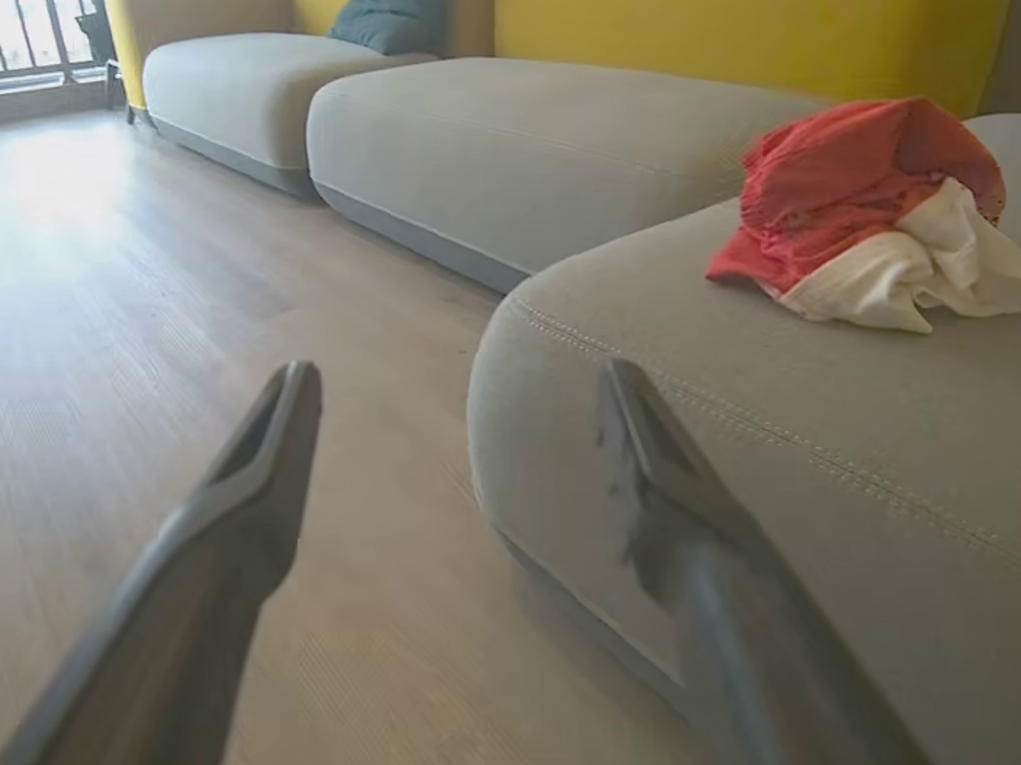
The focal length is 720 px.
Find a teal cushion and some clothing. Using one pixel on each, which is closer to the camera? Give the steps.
Teal cushion: at (389, 18), depth ~ 197.0 cm
Clothing: at (867, 243), depth ~ 47.0 cm
Compare the depths: 47.0 < 197.0
Closer: clothing
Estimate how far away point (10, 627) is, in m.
0.72
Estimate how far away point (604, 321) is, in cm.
54.5
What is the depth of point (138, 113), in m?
2.95
